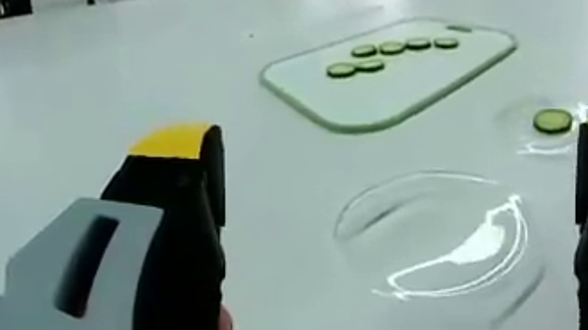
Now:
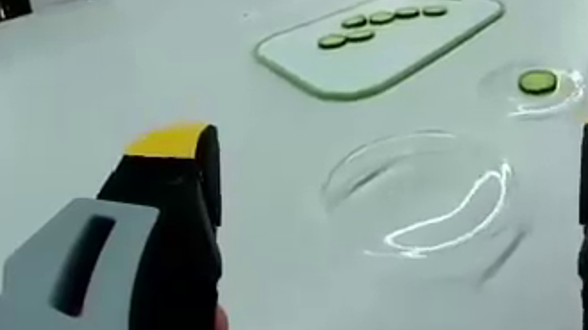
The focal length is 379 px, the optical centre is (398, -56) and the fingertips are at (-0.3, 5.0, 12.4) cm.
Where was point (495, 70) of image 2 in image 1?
[508, 106]
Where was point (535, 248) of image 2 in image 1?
[549, 288]
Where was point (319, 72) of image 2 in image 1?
[327, 101]
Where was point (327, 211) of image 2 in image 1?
[338, 248]
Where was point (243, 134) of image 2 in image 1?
[248, 161]
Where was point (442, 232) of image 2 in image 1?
[455, 274]
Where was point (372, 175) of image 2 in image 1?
[384, 214]
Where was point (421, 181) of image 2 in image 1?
[434, 221]
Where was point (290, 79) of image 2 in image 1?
[297, 107]
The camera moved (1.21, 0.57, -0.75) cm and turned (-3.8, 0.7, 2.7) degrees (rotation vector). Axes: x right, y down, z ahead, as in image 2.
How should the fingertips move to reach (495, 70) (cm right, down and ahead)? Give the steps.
In image 1: (508, 106)
Lens distortion: too large to triangulate
Depth: about 32.6 cm
Right of the camera: about 9.0 cm
Down from the camera: about 11.6 cm
From the fingertips = (right, down, depth) - fingertips = (9.0, 11.6, 32.6) - (-0.3, 5.0, 12.4) = (9.3, 6.6, 20.2) cm
Between the fingers? no
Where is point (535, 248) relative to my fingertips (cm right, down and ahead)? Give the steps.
In image 1: (549, 288)
Lens distortion: too large to triangulate
Depth: about 13.0 cm
Right of the camera: about 6.7 cm
Down from the camera: about 14.8 cm
From the fingertips = (right, down, depth) - fingertips = (6.7, 14.8, 13.0) - (-0.3, 5.0, 12.4) = (7.0, 9.8, 0.6) cm
Between the fingers? no
